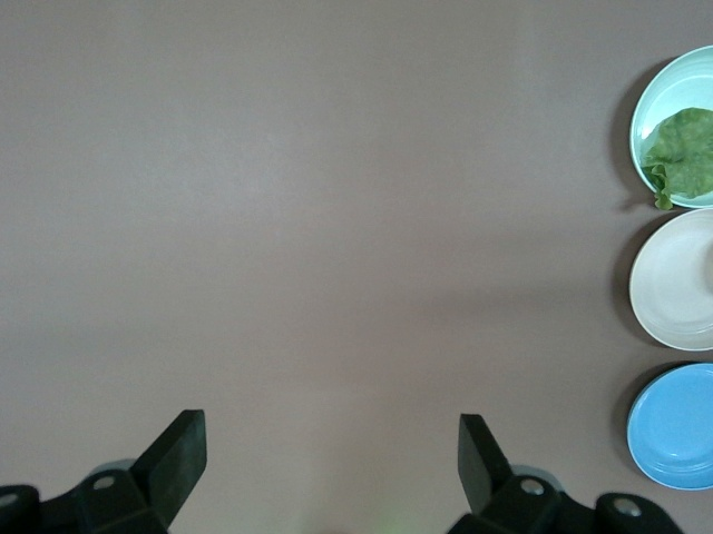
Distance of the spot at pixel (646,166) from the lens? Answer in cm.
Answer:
Roughly 55.9 cm
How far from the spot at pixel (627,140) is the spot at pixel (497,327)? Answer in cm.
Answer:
Roughly 30.4 cm
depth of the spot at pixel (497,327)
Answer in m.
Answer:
Roughly 0.614 m
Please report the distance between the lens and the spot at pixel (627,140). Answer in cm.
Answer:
Roughly 56.9 cm
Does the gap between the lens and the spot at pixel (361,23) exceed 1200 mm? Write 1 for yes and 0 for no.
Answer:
0
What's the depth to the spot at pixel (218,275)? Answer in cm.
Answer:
Roughly 61.0 cm
